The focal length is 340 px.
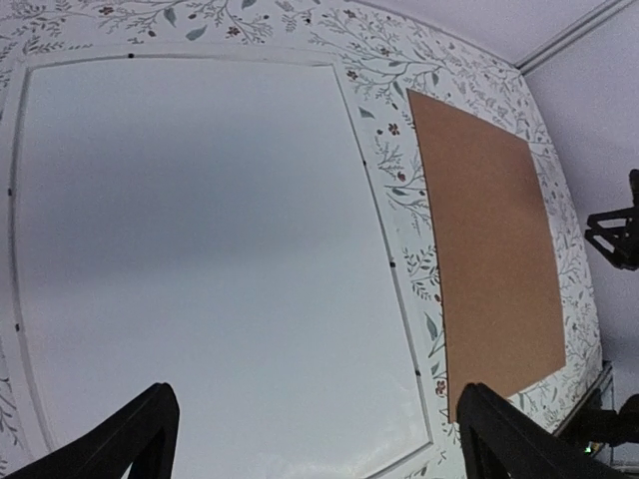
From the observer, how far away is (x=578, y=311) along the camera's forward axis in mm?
488

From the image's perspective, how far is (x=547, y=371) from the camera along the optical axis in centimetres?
40.2

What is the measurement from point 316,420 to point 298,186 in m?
0.200

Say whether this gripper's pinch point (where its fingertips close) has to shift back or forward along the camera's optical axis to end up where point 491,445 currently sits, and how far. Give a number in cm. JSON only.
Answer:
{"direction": "back", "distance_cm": 2.3}

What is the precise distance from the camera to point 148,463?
0.075 m

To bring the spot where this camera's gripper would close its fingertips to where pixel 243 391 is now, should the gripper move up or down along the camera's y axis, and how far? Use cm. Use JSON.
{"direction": "down", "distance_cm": 6.5}

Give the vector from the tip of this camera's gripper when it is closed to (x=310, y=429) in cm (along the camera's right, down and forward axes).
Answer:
(-0.6, 10.5, 15.0)

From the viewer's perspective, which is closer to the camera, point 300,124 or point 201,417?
point 201,417

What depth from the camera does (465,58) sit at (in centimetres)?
51.8

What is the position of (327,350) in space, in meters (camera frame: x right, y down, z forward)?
(0.009, 0.095, 0.269)

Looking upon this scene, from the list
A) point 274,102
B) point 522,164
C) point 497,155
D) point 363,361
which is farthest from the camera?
point 522,164

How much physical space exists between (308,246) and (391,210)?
0.341 feet

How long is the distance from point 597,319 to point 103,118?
867 mm

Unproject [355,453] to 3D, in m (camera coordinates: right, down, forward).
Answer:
(0.034, 0.190, 0.253)

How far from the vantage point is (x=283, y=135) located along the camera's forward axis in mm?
303

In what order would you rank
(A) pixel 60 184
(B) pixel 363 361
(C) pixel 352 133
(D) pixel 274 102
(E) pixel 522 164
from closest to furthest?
(A) pixel 60 184 → (B) pixel 363 361 → (D) pixel 274 102 → (C) pixel 352 133 → (E) pixel 522 164

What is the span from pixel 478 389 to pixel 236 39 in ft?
1.191

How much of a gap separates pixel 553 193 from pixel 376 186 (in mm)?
439

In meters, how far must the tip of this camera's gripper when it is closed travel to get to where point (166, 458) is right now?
0.050

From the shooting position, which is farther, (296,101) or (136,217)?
(296,101)

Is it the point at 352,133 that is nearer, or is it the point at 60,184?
the point at 60,184

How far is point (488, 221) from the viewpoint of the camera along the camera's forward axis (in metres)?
0.408

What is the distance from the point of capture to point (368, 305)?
11.64 inches

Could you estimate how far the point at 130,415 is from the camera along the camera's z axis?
0.070 m

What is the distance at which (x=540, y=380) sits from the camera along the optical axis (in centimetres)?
39.1

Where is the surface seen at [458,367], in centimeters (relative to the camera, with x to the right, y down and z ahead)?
(15.3, 14.3, 32.5)

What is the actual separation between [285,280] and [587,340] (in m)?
0.613
